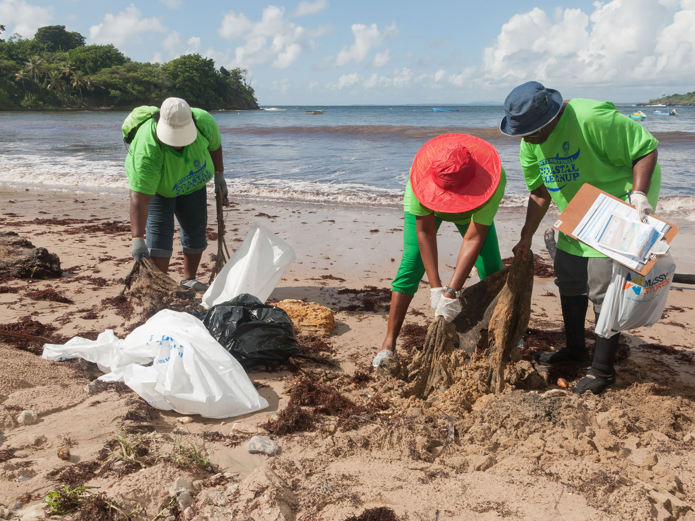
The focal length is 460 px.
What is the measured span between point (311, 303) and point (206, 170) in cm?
139

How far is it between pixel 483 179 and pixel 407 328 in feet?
4.90

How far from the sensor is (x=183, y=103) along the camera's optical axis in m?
3.20

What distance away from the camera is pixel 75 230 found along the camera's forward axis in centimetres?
598

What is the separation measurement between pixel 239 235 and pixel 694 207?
7869 millimetres

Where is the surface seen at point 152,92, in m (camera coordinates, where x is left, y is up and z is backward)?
(25.36, 21.76, -58.85)

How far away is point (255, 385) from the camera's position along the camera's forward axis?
2.66 meters

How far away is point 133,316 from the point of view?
10.9 feet

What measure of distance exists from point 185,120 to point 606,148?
2.65 meters

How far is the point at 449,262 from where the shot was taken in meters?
5.08

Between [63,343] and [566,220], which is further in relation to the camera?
[63,343]

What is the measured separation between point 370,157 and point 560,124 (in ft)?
42.6

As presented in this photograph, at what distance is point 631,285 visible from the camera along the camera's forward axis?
90.8 inches

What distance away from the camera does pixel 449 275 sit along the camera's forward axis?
4706 millimetres

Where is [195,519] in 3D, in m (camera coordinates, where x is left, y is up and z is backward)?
(0.52, -0.89, -1.56)

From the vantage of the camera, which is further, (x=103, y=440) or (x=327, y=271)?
(x=327, y=271)

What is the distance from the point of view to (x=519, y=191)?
974 centimetres

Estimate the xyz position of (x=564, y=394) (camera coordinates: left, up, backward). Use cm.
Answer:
(-109, -68, -235)

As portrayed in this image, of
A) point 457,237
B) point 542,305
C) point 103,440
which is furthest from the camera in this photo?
point 457,237

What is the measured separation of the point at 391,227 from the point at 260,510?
536 centimetres

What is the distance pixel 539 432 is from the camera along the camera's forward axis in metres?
2.08

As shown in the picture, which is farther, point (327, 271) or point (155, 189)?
point (327, 271)

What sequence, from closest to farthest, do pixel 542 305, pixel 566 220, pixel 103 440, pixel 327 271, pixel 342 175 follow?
pixel 103 440 < pixel 566 220 < pixel 542 305 < pixel 327 271 < pixel 342 175
